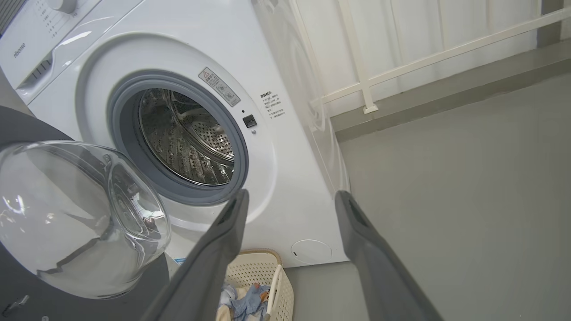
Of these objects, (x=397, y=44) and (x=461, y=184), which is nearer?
(x=461, y=184)

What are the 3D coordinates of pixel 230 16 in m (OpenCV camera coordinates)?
(-0.080, -0.216, 0.330)

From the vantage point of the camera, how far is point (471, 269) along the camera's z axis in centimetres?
45.5

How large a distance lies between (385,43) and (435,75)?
33.0 centimetres

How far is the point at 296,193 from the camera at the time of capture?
480mm

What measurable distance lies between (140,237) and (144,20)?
1.200 ft

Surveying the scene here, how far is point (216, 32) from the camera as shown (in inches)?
13.56

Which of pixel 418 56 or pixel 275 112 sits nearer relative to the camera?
pixel 275 112

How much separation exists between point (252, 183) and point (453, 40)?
1138 mm

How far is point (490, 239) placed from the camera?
48.8 cm

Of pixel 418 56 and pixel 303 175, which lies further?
pixel 418 56

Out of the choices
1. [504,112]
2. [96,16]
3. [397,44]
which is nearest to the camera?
[96,16]

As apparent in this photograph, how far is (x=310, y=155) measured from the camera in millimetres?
427

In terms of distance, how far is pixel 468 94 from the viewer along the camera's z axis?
945 mm

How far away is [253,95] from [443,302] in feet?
1.808

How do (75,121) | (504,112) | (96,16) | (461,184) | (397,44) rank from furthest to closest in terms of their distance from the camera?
1. (397,44)
2. (504,112)
3. (461,184)
4. (75,121)
5. (96,16)

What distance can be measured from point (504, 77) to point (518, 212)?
0.715m

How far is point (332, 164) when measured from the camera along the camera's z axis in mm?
591

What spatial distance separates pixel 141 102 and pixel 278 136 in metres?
0.349

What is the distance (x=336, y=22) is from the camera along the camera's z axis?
1017mm

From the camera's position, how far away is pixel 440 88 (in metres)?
1.054

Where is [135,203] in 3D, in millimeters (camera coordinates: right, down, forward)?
(-274, 80, 406)

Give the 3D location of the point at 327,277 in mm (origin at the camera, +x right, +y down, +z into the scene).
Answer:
(118, 313, 587)
